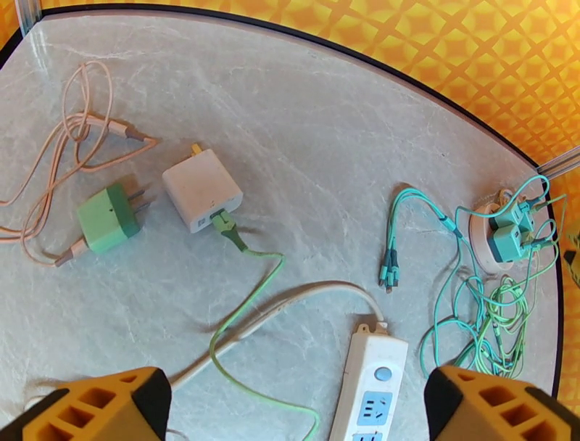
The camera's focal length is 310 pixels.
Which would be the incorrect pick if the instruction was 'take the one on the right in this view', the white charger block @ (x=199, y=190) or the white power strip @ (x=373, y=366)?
the white charger block
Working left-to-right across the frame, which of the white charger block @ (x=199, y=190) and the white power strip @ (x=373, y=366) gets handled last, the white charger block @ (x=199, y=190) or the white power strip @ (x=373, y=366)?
the white power strip
